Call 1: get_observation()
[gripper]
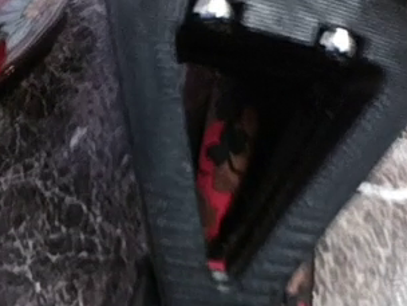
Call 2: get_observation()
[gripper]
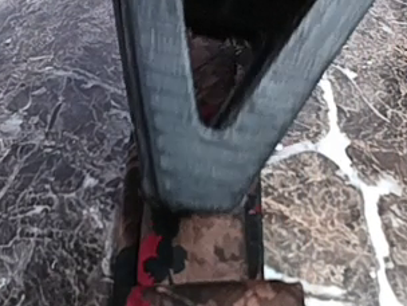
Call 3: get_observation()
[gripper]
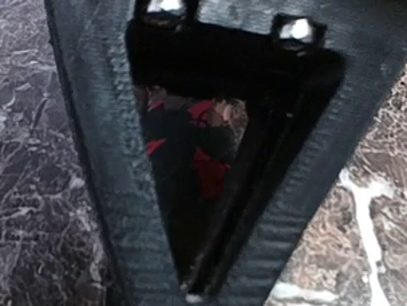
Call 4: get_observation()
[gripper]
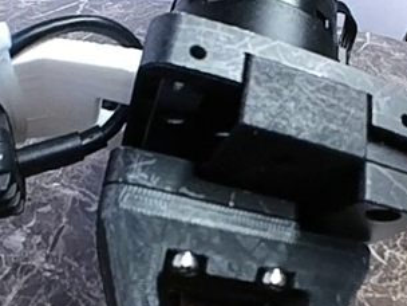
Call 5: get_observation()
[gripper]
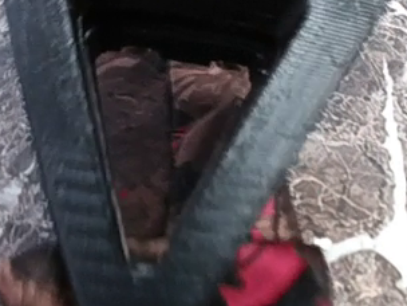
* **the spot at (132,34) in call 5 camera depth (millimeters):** 92
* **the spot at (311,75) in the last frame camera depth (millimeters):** 67
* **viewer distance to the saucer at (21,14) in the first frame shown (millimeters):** 176
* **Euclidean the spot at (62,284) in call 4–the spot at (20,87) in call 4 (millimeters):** 87
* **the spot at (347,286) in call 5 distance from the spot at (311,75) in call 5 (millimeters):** 76
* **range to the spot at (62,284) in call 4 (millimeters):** 167
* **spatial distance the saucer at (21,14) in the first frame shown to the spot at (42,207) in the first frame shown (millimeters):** 91
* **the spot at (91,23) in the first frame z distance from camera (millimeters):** 183
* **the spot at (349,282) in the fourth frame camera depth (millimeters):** 104
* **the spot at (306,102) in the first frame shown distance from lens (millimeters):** 93
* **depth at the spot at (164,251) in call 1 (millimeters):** 80
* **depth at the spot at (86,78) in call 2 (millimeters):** 207
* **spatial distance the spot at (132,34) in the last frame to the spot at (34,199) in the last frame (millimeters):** 86
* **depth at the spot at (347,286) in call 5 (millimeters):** 120
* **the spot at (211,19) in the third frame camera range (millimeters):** 68
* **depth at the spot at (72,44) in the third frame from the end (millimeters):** 64
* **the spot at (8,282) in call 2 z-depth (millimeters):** 130
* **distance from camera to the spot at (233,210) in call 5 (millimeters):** 69
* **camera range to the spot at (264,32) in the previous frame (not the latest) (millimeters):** 117
